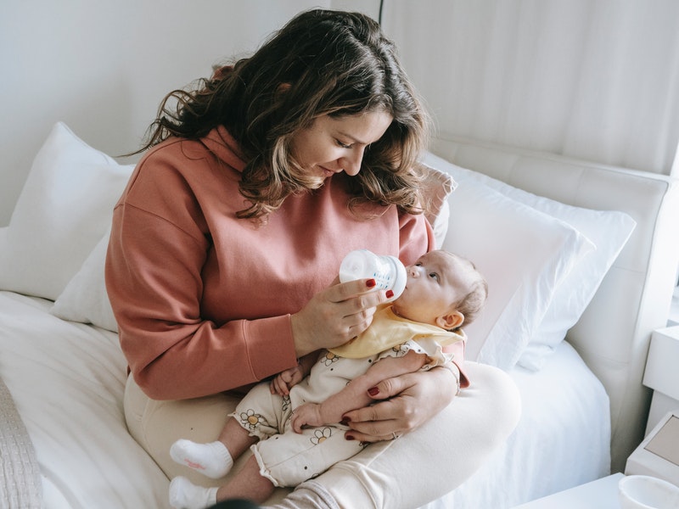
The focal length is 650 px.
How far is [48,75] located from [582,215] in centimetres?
187

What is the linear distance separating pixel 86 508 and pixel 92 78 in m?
1.83

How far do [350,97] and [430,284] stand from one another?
37 centimetres

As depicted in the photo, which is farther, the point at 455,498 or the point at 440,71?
the point at 440,71

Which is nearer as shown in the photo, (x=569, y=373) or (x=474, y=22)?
(x=569, y=373)

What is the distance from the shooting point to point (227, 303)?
1.20 m

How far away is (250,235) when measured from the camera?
1.19 metres

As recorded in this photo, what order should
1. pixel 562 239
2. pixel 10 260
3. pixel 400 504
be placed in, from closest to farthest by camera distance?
pixel 400 504 < pixel 562 239 < pixel 10 260

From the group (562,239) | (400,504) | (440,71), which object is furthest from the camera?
(440,71)

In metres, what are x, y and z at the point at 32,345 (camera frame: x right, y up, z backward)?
(-0.69, -0.21, -1.48)

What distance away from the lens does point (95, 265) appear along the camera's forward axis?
1.71 m

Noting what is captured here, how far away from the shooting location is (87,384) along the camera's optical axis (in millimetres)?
1361

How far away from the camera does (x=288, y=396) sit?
3.79ft

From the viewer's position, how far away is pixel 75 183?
6.24ft

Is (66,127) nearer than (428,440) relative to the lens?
No

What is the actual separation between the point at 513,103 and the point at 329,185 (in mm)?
919

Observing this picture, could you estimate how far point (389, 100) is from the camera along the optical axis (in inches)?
45.9

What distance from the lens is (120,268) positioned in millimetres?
1141

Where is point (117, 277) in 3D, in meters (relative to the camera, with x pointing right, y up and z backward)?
(-0.39, -0.04, -1.14)

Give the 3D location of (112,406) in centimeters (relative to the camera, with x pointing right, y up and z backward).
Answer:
(-46, -31, -131)

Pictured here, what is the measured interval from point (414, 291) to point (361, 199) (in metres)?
0.25

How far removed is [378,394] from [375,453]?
10 centimetres

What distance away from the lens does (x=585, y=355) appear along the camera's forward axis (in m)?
1.76
